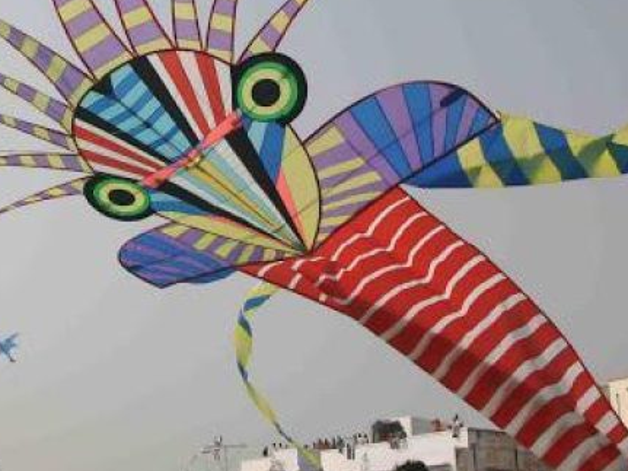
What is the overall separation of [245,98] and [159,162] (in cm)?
119

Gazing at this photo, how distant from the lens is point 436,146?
933cm

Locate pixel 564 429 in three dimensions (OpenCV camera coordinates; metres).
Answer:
(1.47, 1.15, 6.53)

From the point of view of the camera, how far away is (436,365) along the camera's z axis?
7.01 m

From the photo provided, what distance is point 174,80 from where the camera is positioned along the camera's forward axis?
394 inches

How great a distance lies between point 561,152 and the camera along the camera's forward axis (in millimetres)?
8674

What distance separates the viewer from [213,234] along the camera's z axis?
1042 cm

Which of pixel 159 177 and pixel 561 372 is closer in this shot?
pixel 561 372

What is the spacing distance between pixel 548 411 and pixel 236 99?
4.36 m

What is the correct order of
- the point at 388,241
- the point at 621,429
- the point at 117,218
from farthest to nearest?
the point at 117,218
the point at 388,241
the point at 621,429

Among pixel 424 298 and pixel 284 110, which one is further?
pixel 284 110

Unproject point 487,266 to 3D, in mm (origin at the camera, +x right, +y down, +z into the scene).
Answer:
(1241, 223, 7919)

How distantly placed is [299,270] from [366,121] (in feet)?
4.81

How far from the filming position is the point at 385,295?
7.76 metres

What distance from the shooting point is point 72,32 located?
9.60 m

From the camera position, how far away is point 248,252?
33.4 feet

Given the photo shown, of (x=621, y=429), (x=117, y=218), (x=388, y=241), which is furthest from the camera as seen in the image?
(x=117, y=218)

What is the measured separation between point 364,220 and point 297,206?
1.06 m

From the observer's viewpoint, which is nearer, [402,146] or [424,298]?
[424,298]

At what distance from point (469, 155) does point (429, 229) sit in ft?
3.21

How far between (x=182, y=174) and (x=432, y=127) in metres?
2.35

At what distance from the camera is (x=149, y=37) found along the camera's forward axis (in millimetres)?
9712

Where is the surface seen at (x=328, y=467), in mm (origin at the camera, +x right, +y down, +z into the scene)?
(892, 14400, 66771)
